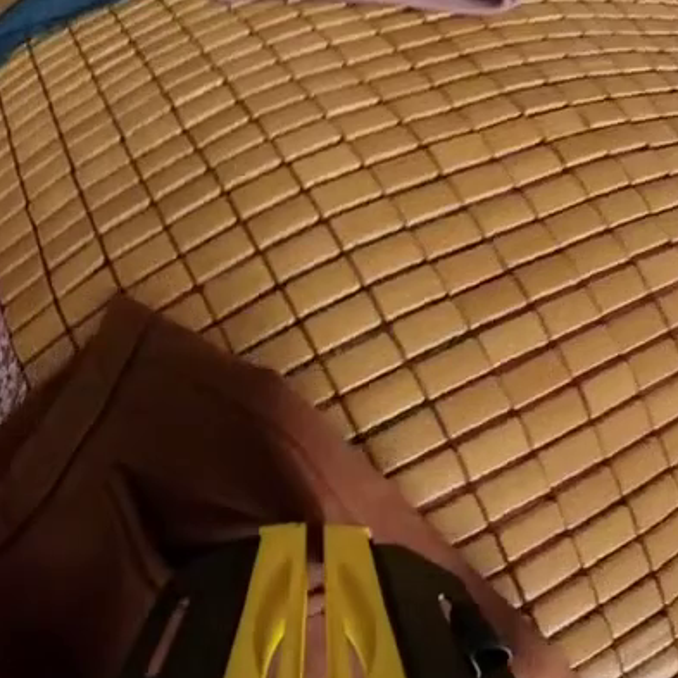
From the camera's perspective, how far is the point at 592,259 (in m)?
0.266

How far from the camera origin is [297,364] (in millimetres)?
252

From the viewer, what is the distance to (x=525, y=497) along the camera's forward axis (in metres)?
0.228

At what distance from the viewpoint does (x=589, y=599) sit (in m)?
0.211

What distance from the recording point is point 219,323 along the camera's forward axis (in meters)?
0.259

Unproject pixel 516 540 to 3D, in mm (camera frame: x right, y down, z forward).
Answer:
(92, 96, 221)

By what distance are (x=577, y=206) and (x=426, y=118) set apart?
10.1 centimetres

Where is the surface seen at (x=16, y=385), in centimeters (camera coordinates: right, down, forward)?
(-19.7, 1.4, 26.3)

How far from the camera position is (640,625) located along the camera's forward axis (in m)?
0.205

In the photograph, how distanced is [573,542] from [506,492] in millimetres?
47

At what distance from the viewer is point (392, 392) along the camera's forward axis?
0.245 meters

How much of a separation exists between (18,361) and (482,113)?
1.053 ft

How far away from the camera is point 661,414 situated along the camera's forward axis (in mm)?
240

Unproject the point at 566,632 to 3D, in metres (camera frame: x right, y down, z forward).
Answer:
(0.126, 0.144, 0.206)

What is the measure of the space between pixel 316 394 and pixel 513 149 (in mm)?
192

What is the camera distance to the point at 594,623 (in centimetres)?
20.7
